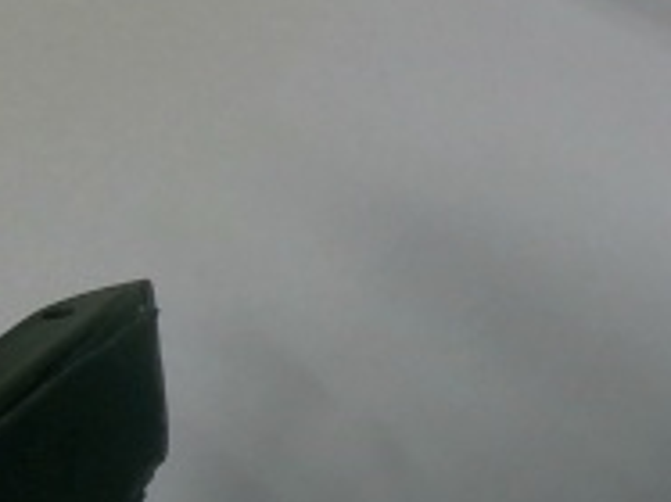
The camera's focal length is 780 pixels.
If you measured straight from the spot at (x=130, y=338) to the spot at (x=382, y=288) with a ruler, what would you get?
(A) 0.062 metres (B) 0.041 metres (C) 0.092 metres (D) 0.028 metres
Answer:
A
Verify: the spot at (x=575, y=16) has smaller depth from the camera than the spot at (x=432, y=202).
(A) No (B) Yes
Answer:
A
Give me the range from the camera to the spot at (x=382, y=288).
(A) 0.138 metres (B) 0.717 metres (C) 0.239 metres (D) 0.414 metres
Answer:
A
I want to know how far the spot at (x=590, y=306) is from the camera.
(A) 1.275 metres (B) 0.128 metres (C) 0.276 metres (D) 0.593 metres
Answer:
B
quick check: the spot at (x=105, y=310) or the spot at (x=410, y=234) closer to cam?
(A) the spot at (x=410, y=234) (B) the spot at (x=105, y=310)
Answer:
B
